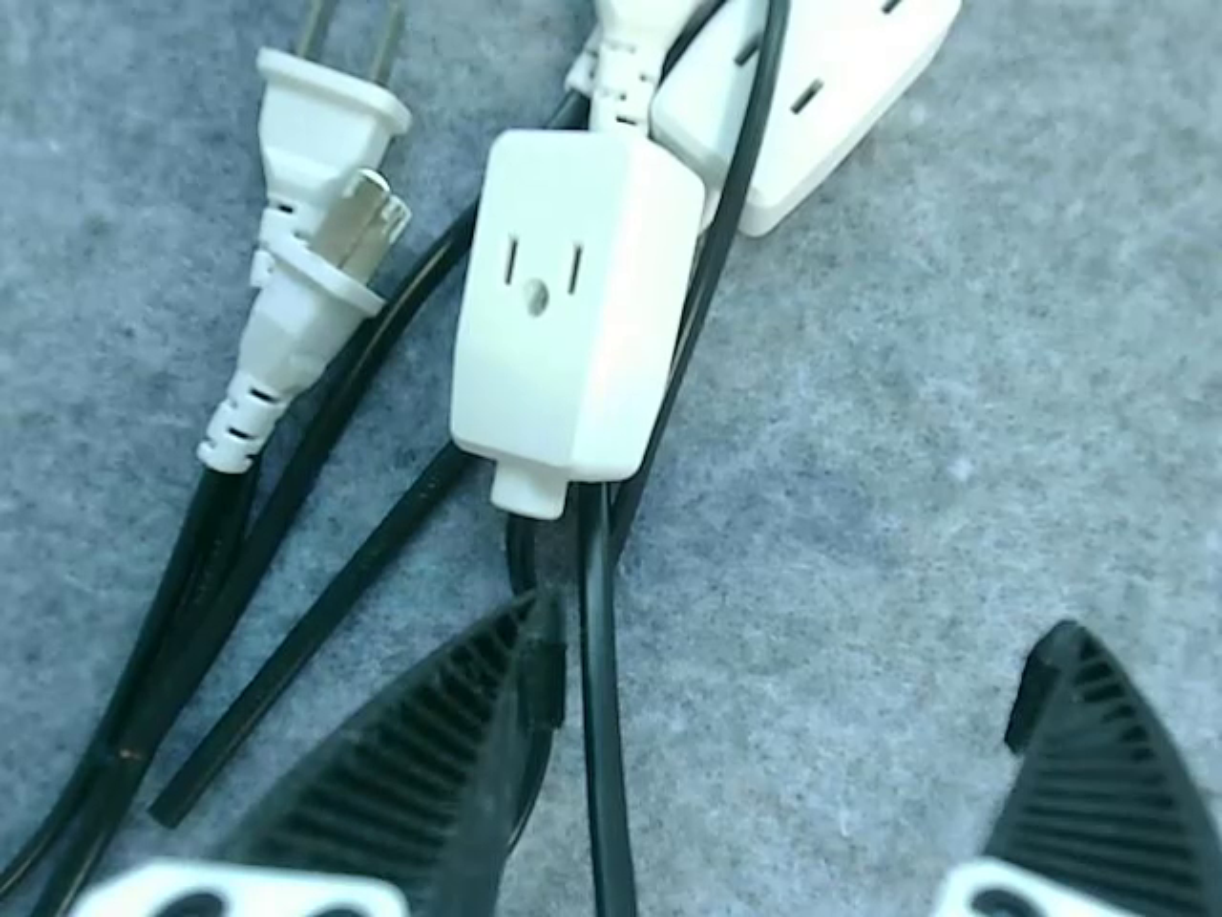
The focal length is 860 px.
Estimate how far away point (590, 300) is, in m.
0.122
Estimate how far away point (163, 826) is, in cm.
13.9
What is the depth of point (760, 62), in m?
0.136
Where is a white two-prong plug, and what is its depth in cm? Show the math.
Location: (329, 123)
Opposite edges: (261, 140), (387, 145)
Apparent span = sqrt((387 - 261)^2 + (145 - 140)^2) = 126 px
True span: about 2.0 cm
Depth = focal length * true span / apparent span = 860 * 2.0 / 126 = 13.7 cm
